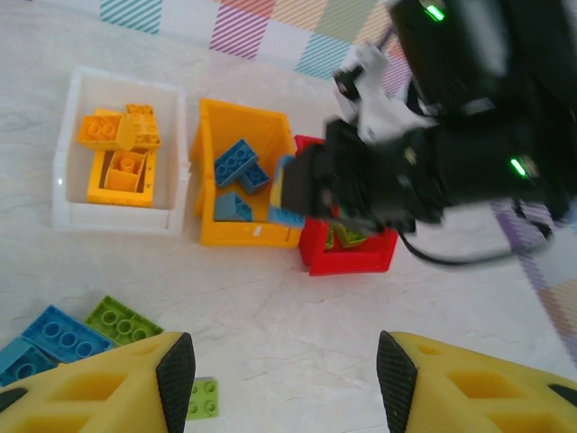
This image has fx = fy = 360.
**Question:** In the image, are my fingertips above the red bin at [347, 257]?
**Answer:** no

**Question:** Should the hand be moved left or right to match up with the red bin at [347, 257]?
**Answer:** right

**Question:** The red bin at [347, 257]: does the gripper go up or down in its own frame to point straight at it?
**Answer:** down

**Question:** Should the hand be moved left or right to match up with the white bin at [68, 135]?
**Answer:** left

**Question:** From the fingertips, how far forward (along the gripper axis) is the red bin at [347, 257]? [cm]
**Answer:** 30.2 centimeters

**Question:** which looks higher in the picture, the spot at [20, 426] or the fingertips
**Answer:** the fingertips

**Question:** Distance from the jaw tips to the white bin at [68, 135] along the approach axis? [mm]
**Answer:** 269 millimeters

